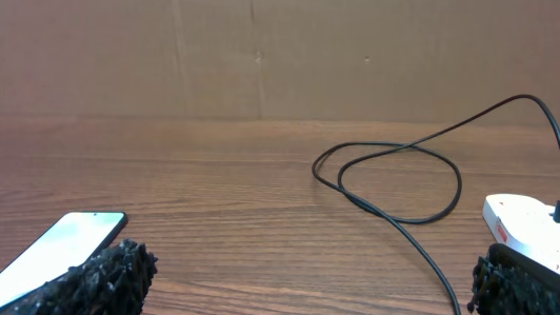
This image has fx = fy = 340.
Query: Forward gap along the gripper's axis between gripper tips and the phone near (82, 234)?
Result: 209 millimetres
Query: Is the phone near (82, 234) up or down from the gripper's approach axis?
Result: down
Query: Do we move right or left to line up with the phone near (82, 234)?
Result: left
